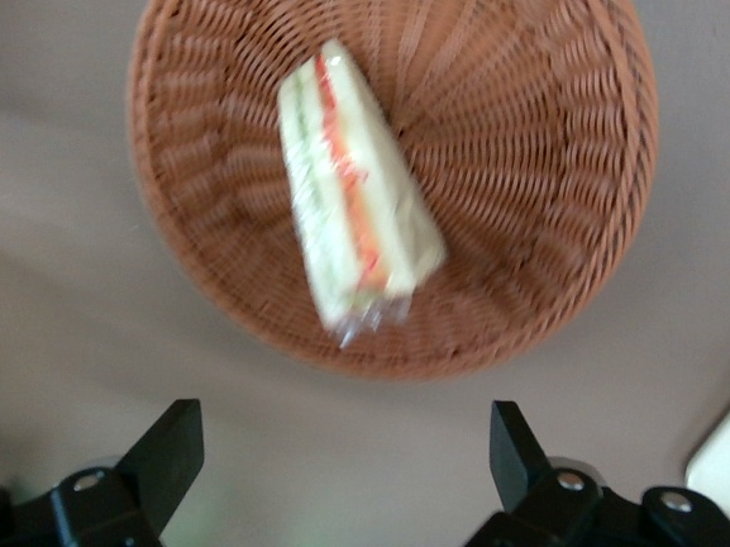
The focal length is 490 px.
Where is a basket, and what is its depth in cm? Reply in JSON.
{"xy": [549, 129], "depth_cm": 29.0}
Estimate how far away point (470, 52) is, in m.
0.283
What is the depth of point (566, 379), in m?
0.380
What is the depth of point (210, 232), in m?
0.330
